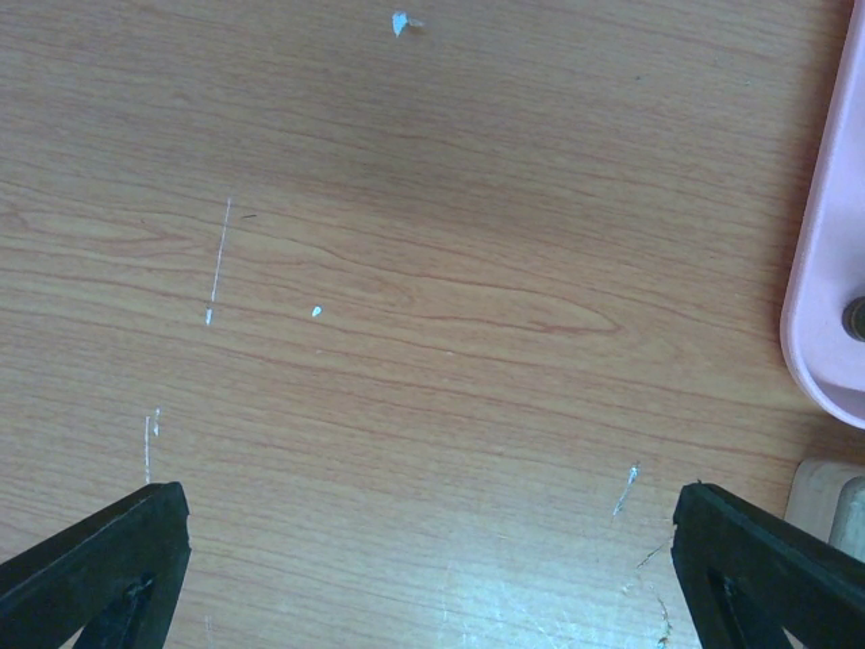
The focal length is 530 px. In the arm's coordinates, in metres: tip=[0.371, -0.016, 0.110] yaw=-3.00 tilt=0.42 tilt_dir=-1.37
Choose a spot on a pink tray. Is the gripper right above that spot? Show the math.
Pink tray: at (827, 276)
Going straight down, the gripper lands at: (439, 419)
Gap right in the picture ≈ 0.134 m
Gap up in the picture ≈ 0.051 m
Picture right, in the arm's axes = (cos(yaw), sin(yaw)) = (cos(-3.00), sin(-3.00)) = (-0.990, -0.141)
Picture up, in the arm's axes = (-sin(yaw), cos(yaw)) = (0.141, -0.990)
Move = gap right × picture right + gap up × picture up = 0.134 × (-0.990, -0.141) + 0.051 × (0.141, -0.990) = (-0.125, -0.069) m
New position = tip + move = (0.371, -0.016) + (-0.125, -0.069) = (0.246, -0.085) m
Distance to move = √((-0.125)² + (-0.069)²) = 0.143 m
Lined up (within 0.02 m)? 0.143 ≥ 0.02, so no
